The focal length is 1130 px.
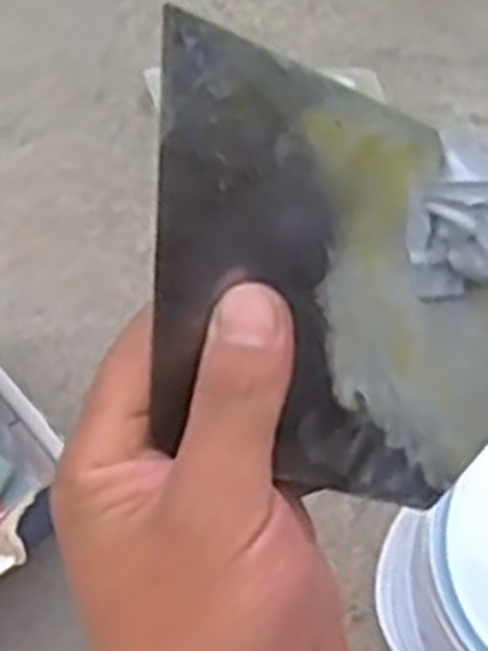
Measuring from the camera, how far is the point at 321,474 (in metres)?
0.334

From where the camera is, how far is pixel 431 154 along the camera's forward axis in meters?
0.309

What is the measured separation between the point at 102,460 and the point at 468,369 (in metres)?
0.116

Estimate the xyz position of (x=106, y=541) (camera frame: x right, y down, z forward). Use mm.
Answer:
(-34, 53, 285)

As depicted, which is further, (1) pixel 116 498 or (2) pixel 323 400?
(2) pixel 323 400

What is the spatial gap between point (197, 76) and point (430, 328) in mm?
106

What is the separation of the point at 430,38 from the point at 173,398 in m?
0.623

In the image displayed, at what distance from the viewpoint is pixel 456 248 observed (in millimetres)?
311

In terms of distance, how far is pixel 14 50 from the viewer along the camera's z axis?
0.817 m

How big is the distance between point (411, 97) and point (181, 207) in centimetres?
59.1

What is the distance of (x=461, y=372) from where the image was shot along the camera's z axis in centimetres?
34.2

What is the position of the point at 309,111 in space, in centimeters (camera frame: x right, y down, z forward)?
(1.7, -5.5, 28.8)

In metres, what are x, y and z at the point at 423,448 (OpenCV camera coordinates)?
(0.055, 0.038, 0.347)

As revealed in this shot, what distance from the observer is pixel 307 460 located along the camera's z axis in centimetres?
33.0

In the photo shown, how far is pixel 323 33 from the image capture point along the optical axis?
34.04 inches

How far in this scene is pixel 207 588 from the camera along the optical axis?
269mm

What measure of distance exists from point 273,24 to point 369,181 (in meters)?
0.598

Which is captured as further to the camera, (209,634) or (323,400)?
(323,400)

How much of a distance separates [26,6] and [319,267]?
60.2 cm

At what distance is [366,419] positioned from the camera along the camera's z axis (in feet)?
1.091

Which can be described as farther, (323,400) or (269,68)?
(323,400)
